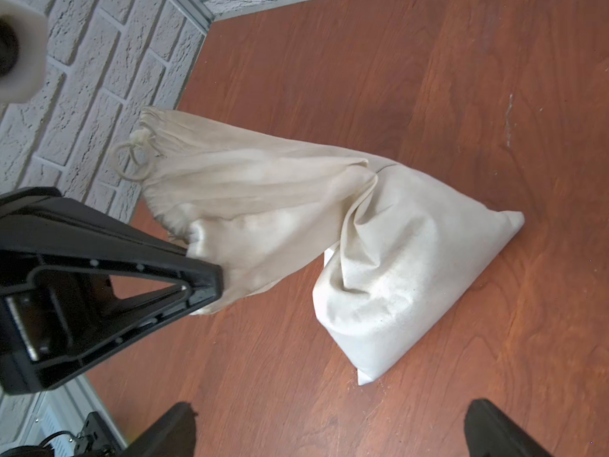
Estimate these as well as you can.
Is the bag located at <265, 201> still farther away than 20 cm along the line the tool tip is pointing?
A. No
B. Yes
A

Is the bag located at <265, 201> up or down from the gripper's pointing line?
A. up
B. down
A

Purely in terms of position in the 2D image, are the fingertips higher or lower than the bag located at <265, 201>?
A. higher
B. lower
B

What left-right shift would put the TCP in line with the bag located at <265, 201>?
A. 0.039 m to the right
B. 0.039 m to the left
B

